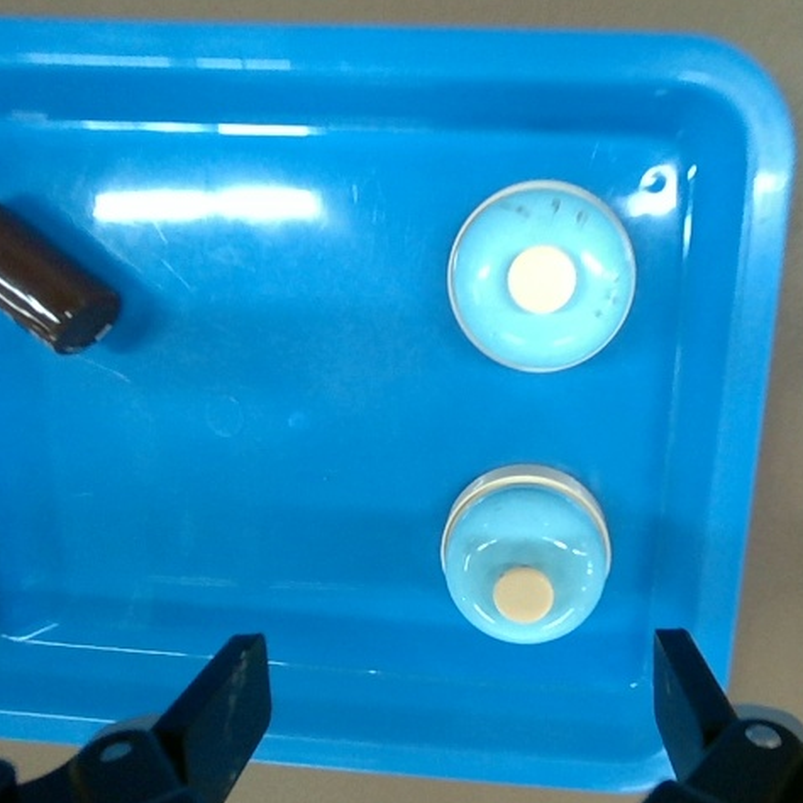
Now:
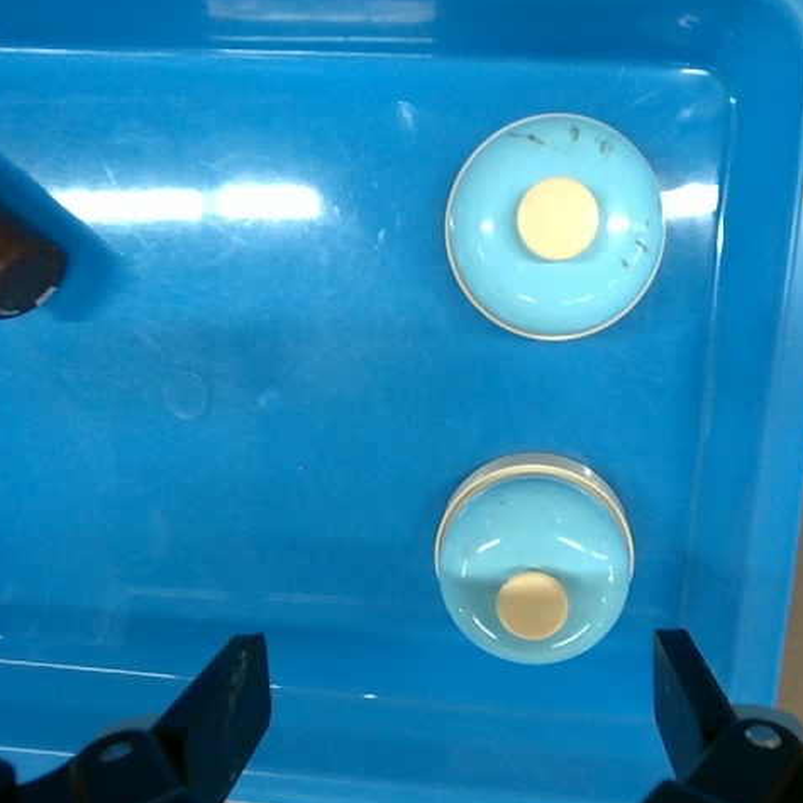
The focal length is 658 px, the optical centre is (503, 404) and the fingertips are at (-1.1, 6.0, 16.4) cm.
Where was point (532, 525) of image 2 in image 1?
[523, 528]
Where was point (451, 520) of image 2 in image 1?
[455, 522]
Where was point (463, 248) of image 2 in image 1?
[463, 297]
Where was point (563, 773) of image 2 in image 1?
[551, 735]
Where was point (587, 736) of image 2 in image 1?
[572, 703]
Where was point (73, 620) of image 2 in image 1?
[118, 609]
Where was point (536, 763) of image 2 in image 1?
[527, 726]
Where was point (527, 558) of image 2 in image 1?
[519, 555]
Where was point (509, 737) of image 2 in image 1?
[501, 705]
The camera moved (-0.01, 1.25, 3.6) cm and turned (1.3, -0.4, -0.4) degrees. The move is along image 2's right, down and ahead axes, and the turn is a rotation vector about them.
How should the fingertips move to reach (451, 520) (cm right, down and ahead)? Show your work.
Match in image 1: (455, 522)
Lens distortion: small
Without the rotation = (455, 522) rotated by (-1.3, 0.4, 0.4) degrees = (459, 537)
Parallax in y = 537 - 520 = 17 px
Pixels from centre = 537 - 404 = 133 px
Depth = (focal length * move down - pixels from centre * move ahead) / parallax = (658 * 1.25 - 133 * 3.6) / 17 = (822.5 - 478.8) / 17 = 343.7 / 17 = 20.2 cm
Right of the camera = (x - centre x) * depth / focal length = (451 - 503) * 20.2 / 658 = -1.6 cm
Down from the camera = (y - centre y) * depth / focal length = (520 - 404) * 20.2 / 658 = 3.6 cm
Offset = (right, down, depth) - fingertips = (-1.6, 3.6, 20.2) - (-1.1, 6.0, 16.4) = (-0.5, -2.4, 3.8) cm
Would closing now pinch that exact spot? no
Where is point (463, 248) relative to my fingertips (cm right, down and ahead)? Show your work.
Match in image 1: (463, 297)
Lens distortion: small
Without the rotation = (463, 297) rotated by (-1.3, 0.4, 0.4) degrees = (468, 312)
Parallax in y = 312 - 248 = 64 px
Pixels from centre = 312 - 404 = -92 px
Depth = (focal length * move down - pixels from centre * move ahead) / parallax = (658 * 1.25 - (-92) * 3.6) / 64 = (822.5 - (-331.2)) / 64 = 1153.7 / 64 = 18.0 cm
Right of the camera = (x - centre x) * depth / focal length = (463 - 503) * 18.0 / 658 = -1.1 cm
Down from the camera = (y - centre y) * depth / focal length = (248 - 404) * 18.0 / 658 = -4.3 cm
Offset = (right, down, depth) - fingertips = (-1.1, -4.3, 18.0) - (-1.1, 6.0, 16.4) = (0.0, -10.3, 1.6) cm
Would closing now pinch that exact spot? no
